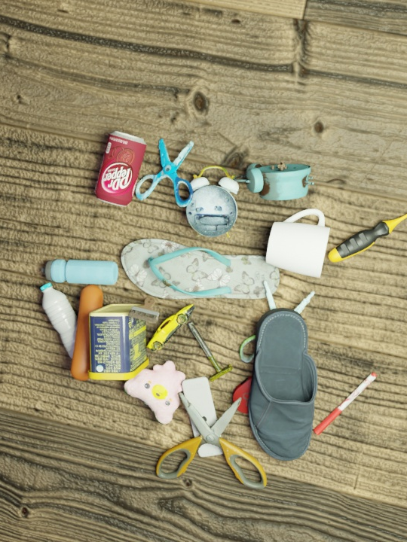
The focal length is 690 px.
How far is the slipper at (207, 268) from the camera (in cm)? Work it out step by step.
Edge pixels: (120, 261), (277, 287)
Actual size parallel to the image plane ~ 26.3 cm
Size in pixels = sqrt((277 - 120)**2 + (287 - 261)**2) = 159 px
Distance from the camera = focal length * actual size / size in pixels = 690 * 26.3 / 159 = 114.1 cm
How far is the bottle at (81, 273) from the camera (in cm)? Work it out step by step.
Edge pixels: (44, 270), (118, 273)
Actual size parallel to the image plane ~ 12.6 cm
Size in pixels = sqrt((118 - 44)**2 + (273 - 270)**2) = 74 px
Distance from the camera = focal length * actual size / size in pixels = 690 * 12.6 / 74 = 117.5 cm
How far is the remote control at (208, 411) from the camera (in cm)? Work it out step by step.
Edge pixels: (193, 378), (213, 456)
Actual size parallel to the image plane ~ 13.7 cm
Size in pixels = sqrt((213 - 193)**2 + (456 - 378)**2) = 81 px
Distance from the camera = focal length * actual size / size in pixels = 690 * 13.7 / 81 = 116.7 cm
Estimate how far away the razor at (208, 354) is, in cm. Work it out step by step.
Edge pixels: (191, 321), (215, 380)
Actual size parallel to the image plane ~ 10.8 cm
Size in pixels = sqrt((215 - 191)**2 + (380 - 321)**2) = 64 px
Distance from the camera = focal length * actual size / size in pixels = 690 * 10.8 / 64 = 116.4 cm
